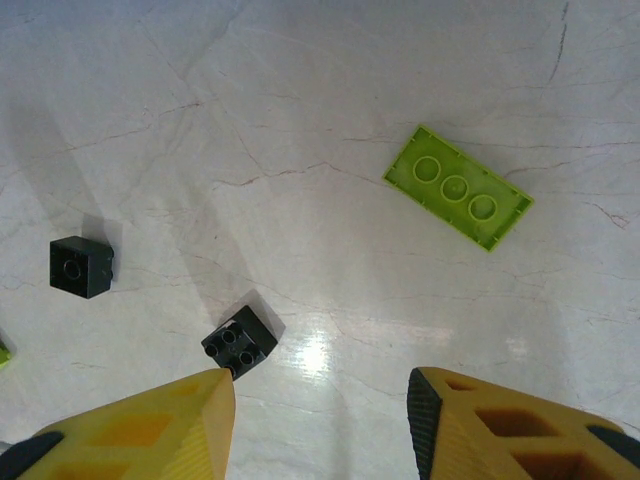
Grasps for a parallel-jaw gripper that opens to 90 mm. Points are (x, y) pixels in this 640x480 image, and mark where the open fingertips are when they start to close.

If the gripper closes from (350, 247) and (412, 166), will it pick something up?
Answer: No

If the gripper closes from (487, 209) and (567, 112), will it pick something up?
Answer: No

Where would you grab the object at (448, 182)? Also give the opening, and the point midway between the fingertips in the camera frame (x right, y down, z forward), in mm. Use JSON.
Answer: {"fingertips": [[421, 229], [490, 139]], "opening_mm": 54, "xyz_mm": [69, -27, 194]}

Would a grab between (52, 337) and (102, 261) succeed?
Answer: No

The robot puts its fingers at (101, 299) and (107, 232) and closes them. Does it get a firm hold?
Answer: Yes

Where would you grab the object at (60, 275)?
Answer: [[52, 236], [135, 272]]

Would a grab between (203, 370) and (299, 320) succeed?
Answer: Yes

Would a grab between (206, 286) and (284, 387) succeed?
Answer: Yes

